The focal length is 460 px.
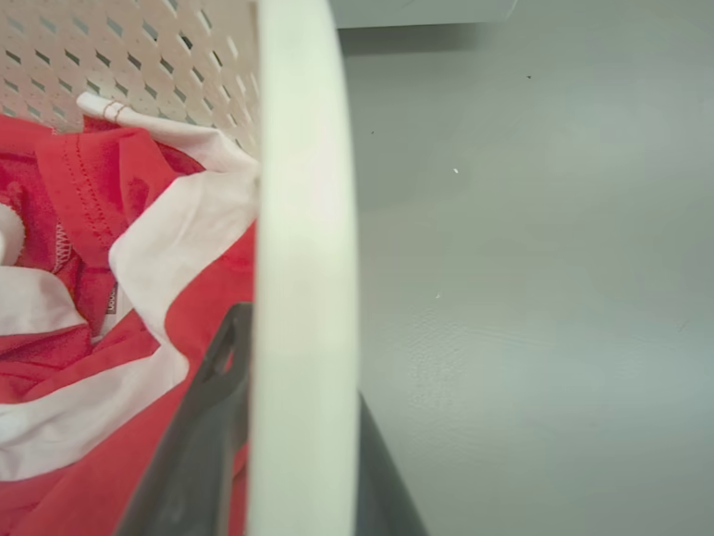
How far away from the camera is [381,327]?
0.19m

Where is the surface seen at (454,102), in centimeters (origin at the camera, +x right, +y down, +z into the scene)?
(4.3, -7.5, 22.1)

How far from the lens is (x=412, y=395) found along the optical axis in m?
0.19

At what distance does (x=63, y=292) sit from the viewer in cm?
16.5

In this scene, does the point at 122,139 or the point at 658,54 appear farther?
the point at 658,54

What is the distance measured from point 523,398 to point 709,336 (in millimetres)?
77

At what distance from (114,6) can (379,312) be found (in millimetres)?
156

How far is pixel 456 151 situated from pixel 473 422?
117 millimetres

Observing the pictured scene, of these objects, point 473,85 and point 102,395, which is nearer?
point 102,395

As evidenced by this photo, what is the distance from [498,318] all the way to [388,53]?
5.26 inches

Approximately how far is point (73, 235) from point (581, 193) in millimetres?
212

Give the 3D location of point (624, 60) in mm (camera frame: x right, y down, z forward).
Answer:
(118, -92, 225)

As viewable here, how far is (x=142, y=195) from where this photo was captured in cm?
16.9

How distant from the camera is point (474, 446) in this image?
0.600ft

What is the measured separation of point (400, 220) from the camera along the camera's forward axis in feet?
0.68

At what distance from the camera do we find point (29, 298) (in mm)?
152

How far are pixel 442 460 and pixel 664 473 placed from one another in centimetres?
8.2

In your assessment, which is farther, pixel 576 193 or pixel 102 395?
pixel 576 193

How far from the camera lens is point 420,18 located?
0.23 m

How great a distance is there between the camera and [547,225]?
207mm

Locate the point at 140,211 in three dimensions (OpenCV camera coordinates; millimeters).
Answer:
(-83, -22, 167)
